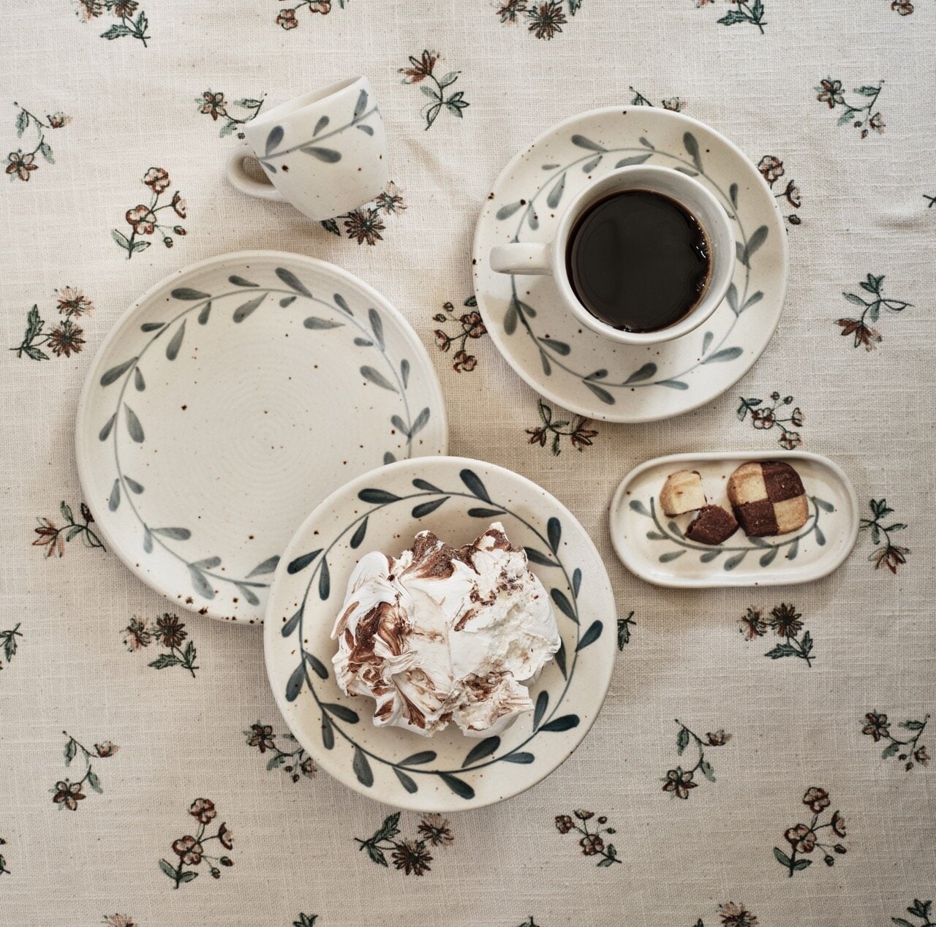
i need the depth for the large ceramic dinner plate at [244, 419]
Report lengths in millimeters. Answer: about 592 mm
The meringue dessert is how far from the camera, in millimeters? Answer: about 528 mm
Which is the more faraway one, the white cup with leaf pattern at [317, 151] or the spot at [251, 778]? Answer: the spot at [251, 778]
Give me the direct distance from the large ceramic dinner plate at [244, 419] to the ceramic cup filled with coffee at [635, 255]. Report lengths in millimeters. Answer: about 220 mm
Report the point-to-point distance between the checkered shortbread cookie at [768, 498] and the white cup with leaf pattern at [317, 151]. Report lengths in millimeters. Answer: about 291 mm
